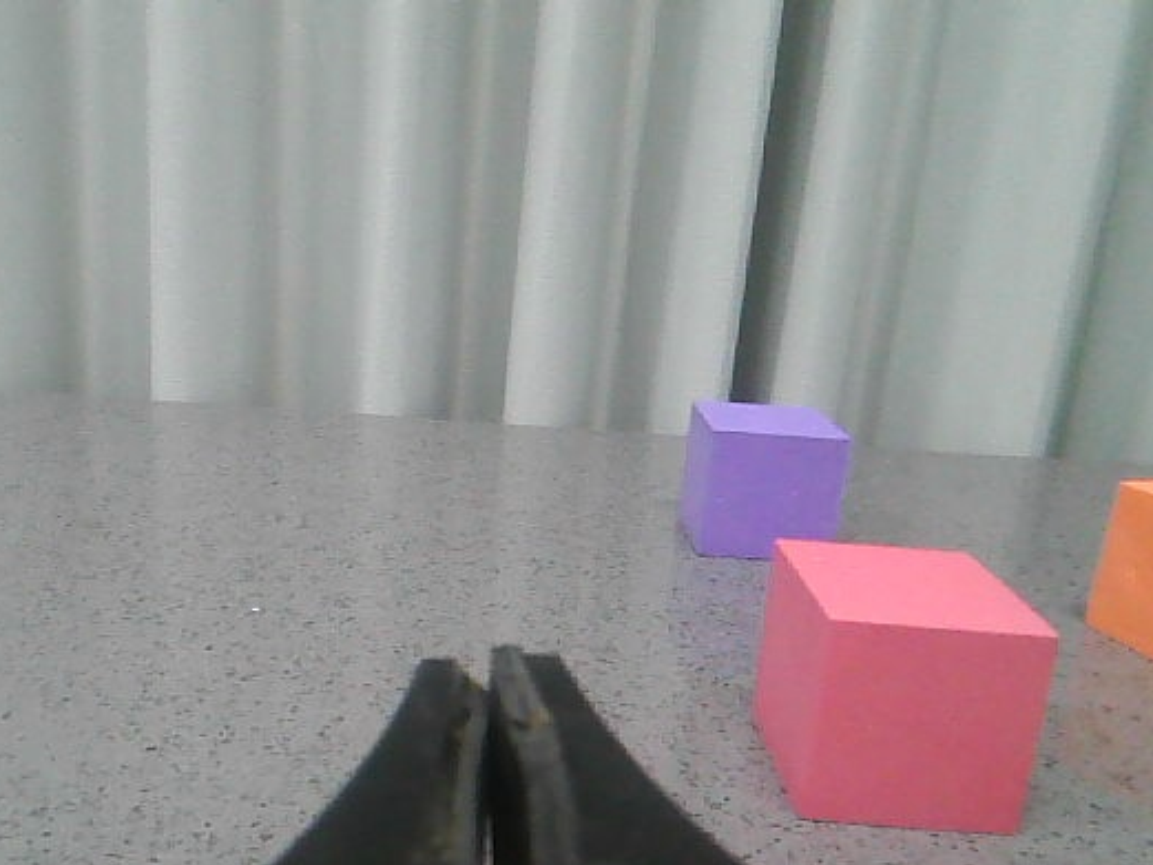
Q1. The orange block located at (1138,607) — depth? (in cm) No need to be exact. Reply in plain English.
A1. Around 42 cm.

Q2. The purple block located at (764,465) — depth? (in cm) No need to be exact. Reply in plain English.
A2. Around 48 cm.

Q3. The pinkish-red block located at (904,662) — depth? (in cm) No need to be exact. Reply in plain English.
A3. Around 28 cm.

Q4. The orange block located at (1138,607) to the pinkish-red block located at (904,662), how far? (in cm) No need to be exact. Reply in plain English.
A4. About 20 cm.

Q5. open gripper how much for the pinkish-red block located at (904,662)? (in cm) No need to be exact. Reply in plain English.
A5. 8 cm, roughly.

